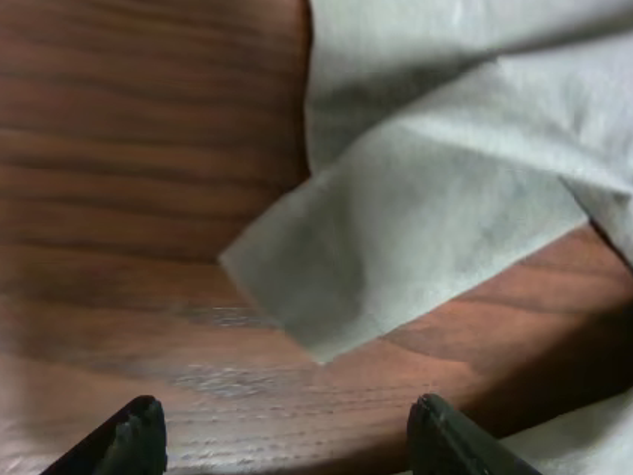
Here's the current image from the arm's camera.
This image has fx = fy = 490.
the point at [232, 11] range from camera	5.4 inches
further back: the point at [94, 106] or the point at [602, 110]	the point at [602, 110]
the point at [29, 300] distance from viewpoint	4.6 inches
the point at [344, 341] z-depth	5.6 inches
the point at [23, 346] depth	4.6 inches
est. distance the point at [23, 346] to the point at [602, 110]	7.8 inches
